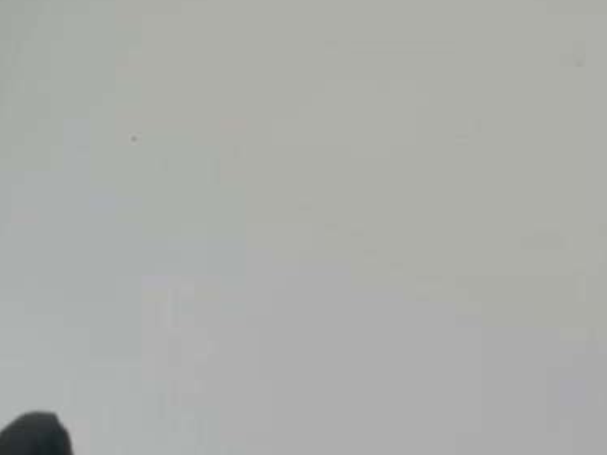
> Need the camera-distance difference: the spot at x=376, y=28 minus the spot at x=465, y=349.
Approximately 12.6 centimeters
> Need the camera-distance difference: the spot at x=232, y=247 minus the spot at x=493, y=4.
Approximately -10.0 centimeters
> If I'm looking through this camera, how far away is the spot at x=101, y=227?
Approximately 46.4 centimeters
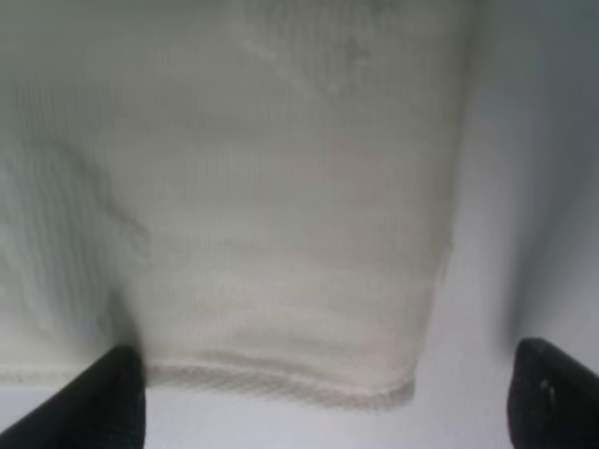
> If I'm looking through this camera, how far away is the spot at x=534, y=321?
Approximately 11.3 centimeters
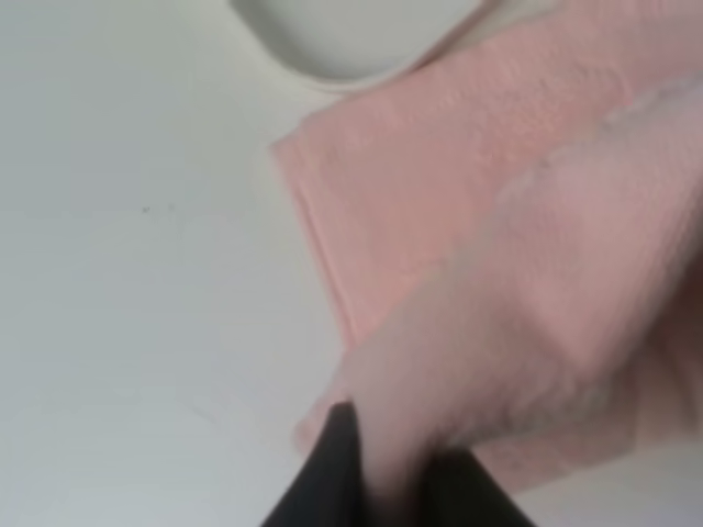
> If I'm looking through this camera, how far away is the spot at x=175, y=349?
Approximately 21.0 centimeters
